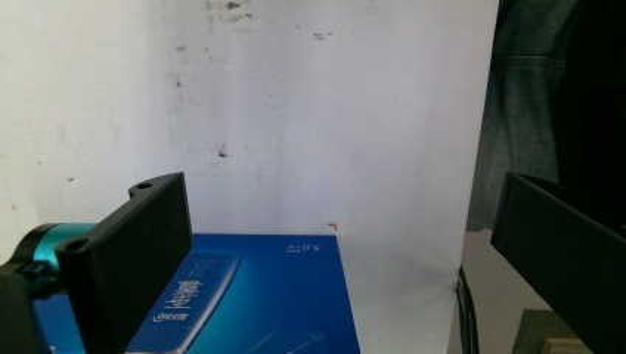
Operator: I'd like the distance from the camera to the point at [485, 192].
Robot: The camera is 40.0 cm from the point at [485, 192].
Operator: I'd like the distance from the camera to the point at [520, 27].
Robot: The camera is 36.9 cm from the point at [520, 27].
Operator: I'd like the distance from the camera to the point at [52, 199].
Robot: The camera is 32.2 cm from the point at [52, 199].
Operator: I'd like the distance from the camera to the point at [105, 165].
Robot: The camera is 31.5 cm from the point at [105, 165].
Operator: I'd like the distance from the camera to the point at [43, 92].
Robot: The camera is 29.5 cm from the point at [43, 92].
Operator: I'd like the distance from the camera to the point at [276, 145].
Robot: The camera is 31.6 cm from the point at [276, 145].
